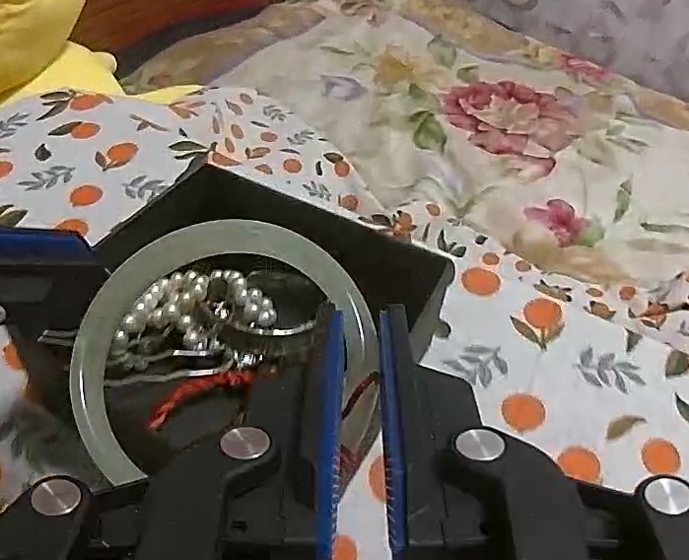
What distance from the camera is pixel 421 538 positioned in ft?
0.237

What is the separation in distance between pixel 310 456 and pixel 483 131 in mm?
968

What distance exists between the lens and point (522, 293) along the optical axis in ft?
1.027

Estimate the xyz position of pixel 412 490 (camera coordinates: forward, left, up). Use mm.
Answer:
(79, -9, -29)

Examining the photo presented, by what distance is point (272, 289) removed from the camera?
0.289 meters

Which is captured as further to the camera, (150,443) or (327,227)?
(327,227)

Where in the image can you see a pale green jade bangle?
(94, 349)

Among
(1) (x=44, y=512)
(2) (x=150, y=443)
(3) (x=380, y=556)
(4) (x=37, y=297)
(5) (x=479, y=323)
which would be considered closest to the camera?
(1) (x=44, y=512)

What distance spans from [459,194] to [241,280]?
59.9 centimetres

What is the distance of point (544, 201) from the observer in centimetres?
84.2

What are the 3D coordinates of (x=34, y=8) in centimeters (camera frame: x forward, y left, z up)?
(51.1, 31.9, 26.1)

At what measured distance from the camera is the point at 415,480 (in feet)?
0.263

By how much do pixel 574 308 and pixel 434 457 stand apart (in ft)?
0.816

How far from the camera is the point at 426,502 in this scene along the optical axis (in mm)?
77

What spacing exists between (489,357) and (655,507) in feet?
0.716

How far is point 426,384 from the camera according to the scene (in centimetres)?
9.9

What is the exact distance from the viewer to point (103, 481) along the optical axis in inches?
8.69

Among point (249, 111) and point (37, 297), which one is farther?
point (249, 111)
